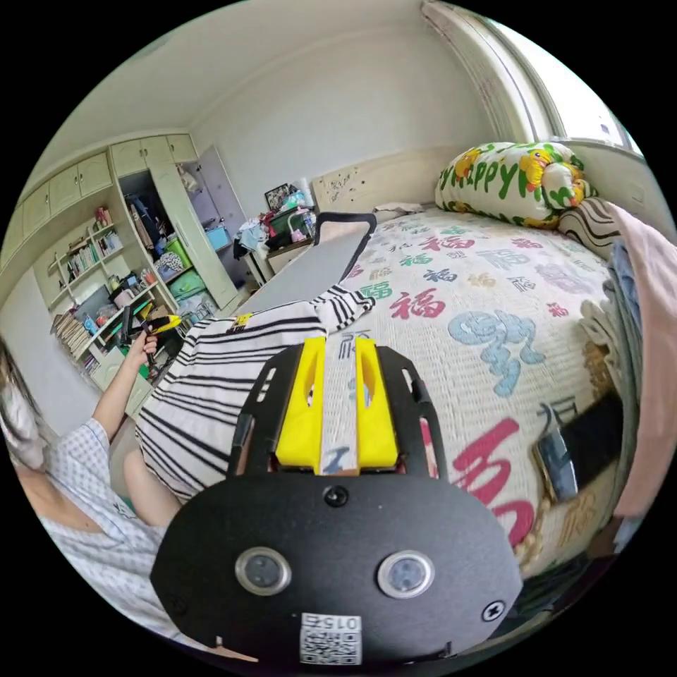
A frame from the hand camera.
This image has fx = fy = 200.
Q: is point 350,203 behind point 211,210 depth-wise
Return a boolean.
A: false
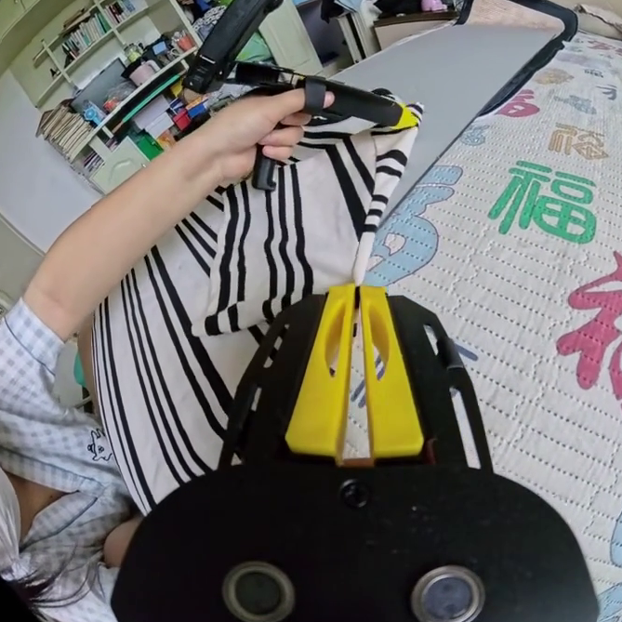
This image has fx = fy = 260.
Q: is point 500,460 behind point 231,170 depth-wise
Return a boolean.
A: false
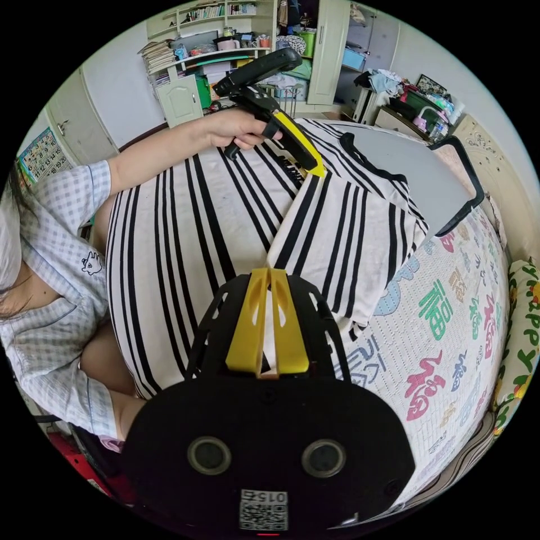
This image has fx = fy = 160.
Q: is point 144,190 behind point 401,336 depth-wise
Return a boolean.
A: true
